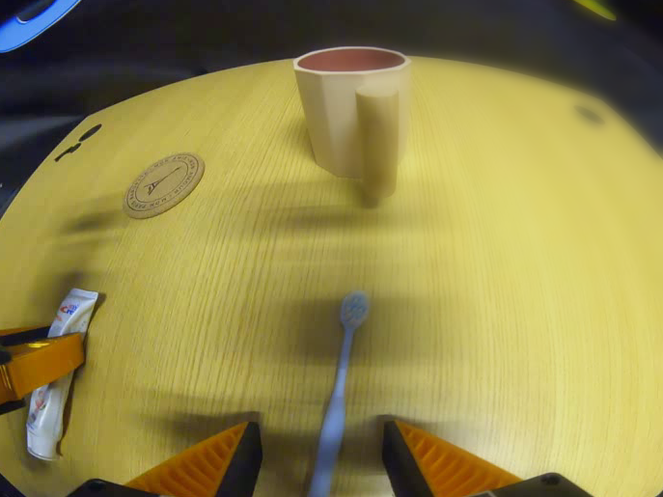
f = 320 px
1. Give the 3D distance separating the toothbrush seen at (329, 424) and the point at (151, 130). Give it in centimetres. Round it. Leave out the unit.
47
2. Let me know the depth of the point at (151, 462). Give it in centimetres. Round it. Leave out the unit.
14
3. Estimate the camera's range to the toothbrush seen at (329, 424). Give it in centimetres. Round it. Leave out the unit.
14
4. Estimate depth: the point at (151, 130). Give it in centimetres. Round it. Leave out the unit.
38
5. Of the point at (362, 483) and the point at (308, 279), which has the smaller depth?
point at (362, 483)
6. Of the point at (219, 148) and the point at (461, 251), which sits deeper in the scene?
point at (219, 148)
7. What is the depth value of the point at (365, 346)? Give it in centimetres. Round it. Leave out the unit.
18
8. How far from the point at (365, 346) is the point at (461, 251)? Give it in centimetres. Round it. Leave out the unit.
10
